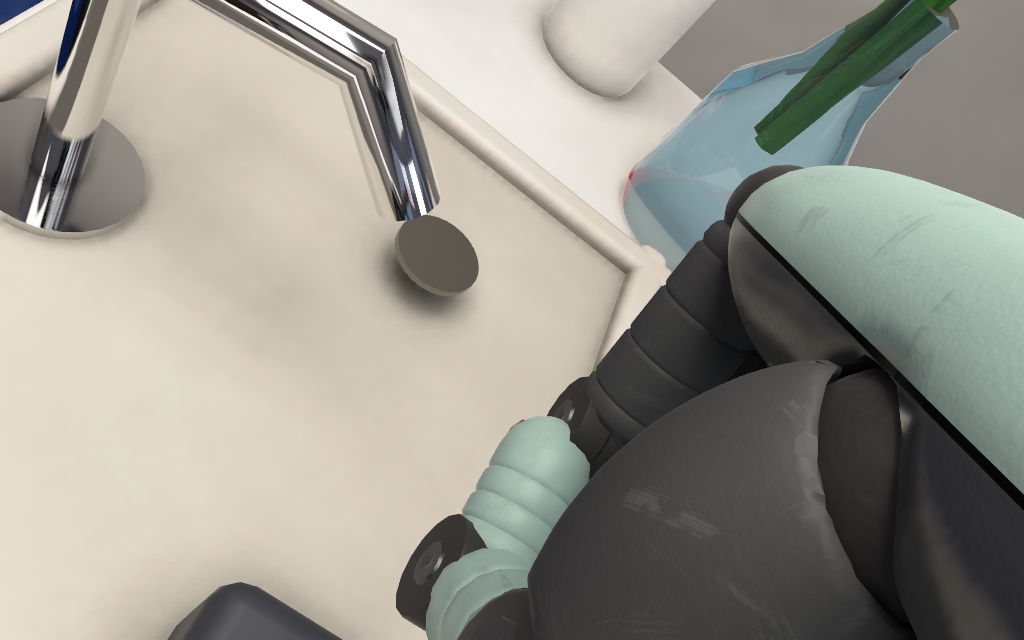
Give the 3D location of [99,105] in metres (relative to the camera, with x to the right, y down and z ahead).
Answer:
(-0.204, -0.106, 0.430)

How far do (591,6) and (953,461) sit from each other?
0.812m

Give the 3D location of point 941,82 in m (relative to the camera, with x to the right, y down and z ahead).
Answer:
(0.651, -0.360, 1.316)

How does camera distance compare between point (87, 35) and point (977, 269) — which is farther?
point (87, 35)

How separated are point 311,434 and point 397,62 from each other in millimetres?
219

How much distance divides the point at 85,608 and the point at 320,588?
11.0 centimetres

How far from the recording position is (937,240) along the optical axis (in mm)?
82

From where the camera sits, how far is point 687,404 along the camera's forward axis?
3.38 inches

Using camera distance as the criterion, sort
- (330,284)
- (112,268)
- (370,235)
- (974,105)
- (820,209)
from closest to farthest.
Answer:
(820,209)
(112,268)
(330,284)
(370,235)
(974,105)

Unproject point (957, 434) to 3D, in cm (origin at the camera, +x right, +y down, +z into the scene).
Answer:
(3.3, 0.8, 6.4)

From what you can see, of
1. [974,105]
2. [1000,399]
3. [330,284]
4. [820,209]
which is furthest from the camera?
[974,105]

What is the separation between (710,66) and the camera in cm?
141.1

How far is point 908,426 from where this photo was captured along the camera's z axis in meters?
0.069

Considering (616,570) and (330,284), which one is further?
(330,284)

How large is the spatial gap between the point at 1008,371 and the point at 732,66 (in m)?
1.434

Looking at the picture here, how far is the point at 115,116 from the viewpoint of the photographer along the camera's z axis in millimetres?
517

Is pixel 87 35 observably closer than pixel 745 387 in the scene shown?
No

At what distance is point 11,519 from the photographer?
382mm

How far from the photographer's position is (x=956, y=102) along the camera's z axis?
1329 mm

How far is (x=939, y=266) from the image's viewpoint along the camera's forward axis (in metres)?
0.078

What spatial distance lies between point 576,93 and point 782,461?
2.681ft

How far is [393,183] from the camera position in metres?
0.390
